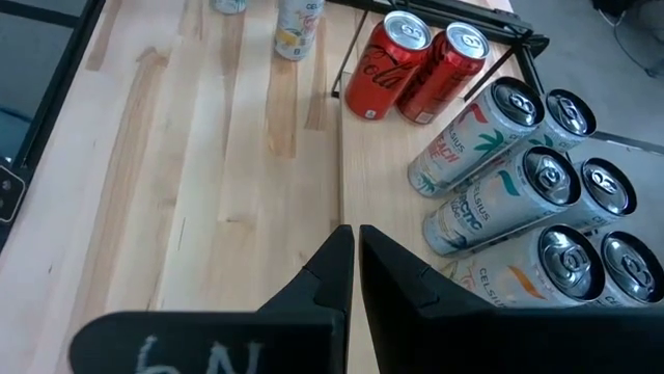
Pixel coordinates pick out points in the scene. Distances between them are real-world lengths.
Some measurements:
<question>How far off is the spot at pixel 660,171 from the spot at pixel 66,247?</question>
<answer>I get 2.91m.</answer>
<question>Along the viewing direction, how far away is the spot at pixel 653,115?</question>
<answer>I'd say 2.34m.</answer>
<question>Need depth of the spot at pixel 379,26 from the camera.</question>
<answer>It's about 0.35m away.</answer>
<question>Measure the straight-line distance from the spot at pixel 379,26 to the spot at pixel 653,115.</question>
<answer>Just about 3.00m.</answer>
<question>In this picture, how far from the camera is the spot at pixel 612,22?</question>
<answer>Maybe 2.83m.</answer>
